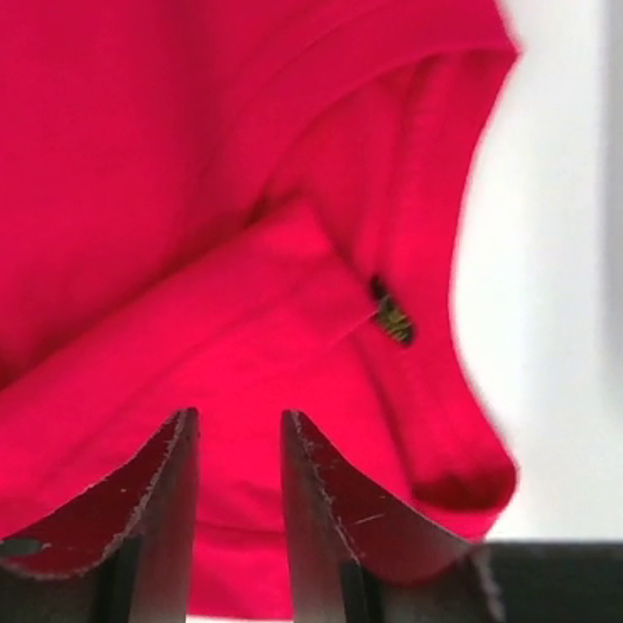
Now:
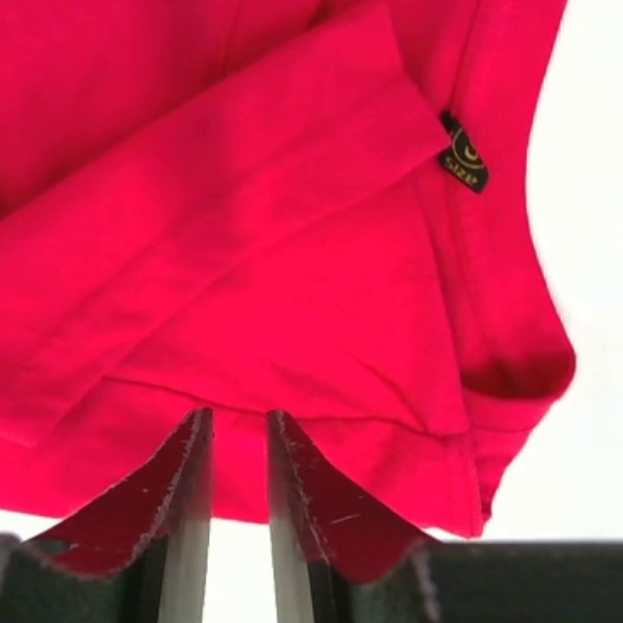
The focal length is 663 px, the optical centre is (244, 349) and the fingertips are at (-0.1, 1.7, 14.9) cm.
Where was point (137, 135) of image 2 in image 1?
[113, 316]
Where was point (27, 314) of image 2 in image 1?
[31, 462]
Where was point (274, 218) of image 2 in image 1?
[236, 373]
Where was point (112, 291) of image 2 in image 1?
[100, 439]
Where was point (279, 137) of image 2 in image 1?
[232, 311]
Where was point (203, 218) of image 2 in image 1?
[173, 376]
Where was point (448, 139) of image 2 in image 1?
[378, 304]
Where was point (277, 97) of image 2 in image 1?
[227, 280]
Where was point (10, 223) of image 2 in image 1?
[16, 388]
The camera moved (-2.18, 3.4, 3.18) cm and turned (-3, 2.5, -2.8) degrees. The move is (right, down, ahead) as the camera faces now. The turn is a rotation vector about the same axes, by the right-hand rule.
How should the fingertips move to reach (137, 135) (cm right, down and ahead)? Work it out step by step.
Match in image 1: (113, 316)
Lens distortion: small
Without the rotation = (113, 316) rotated by (3, -2.5, 2.8) degrees = (85, 273)
Shift in y = 273 - 135 = 138 px
Pixels from centre = 273 - 349 = -76 px
Depth = (focal length * move down - pixels from centre * move ahead) / shift = (663 * 3.4 - (-76) * 3.18) / 138 = (2254.2 - (-241.68)) / 138 = 2495.88 / 138 = 18.1 cm
Right of the camera = (x - centre x) * depth / focal length = (137 - 244) * 18.1 / 663 = -2.9 cm
Down from the camera = (y - centre y) * depth / focal length = (135 - 349) * 18.1 / 663 = -5.8 cm
Offset = (right, down, depth) - fingertips = (-2.9, -5.8, 18.1) - (-0.1, 1.7, 14.9) = (-2.8, -7.5, 3.2) cm
Would the fingertips close on that exact spot? no
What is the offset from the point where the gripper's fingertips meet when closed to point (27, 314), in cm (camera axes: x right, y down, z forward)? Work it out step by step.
Match in image 1: (31, 462)
Lens distortion: small
Without the rotation = (31, 462) rotated by (3, -2.5, 2.8) degrees = (-4, 417)
Shift in y = 417 - 314 = 103 px
Pixels from centre = 417 - 349 = 68 px
Depth = (focal length * move down - pixels from centre * move ahead) / shift = (663 * 3.4 - 68 * 3.18) / 103 = (2254.2 - 216.24) / 103 = 2037.96 / 103 = 19.8 cm
Right of the camera = (x - centre x) * depth / focal length = (27 - 244) * 19.8 / 663 = -6.5 cm
Down from the camera = (y - centre y) * depth / focal length = (314 - 349) * 19.8 / 663 = -1.0 cm
Offset = (right, down, depth) - fingertips = (-6.5, -1.0, 19.8) - (-0.1, 1.7, 14.9) = (-6.4, -2.7, 4.9) cm
Would the fingertips close on that exact spot? no
